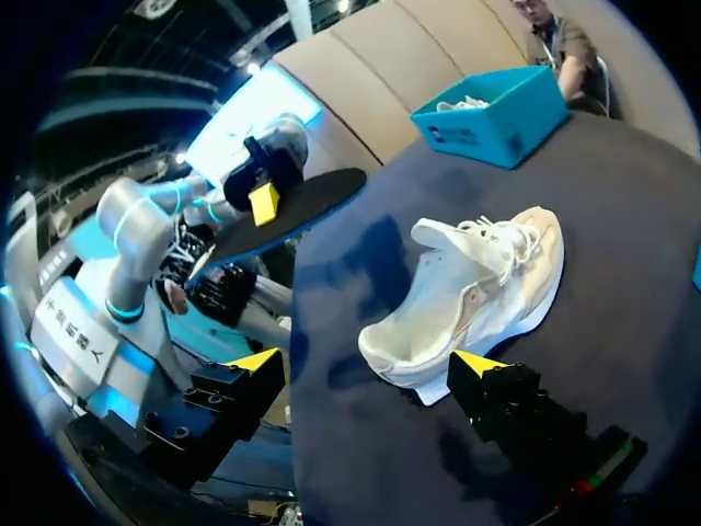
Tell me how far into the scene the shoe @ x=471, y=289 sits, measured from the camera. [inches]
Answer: 6.8 inches
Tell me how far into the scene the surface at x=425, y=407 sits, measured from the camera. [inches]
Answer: 9.5 inches
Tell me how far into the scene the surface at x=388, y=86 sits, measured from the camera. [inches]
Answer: 63.4 inches
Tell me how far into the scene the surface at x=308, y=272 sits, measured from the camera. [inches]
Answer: 28.6 inches
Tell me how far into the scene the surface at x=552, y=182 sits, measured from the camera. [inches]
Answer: 11.1 inches
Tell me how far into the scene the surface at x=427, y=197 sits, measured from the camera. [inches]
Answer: 20.4 inches
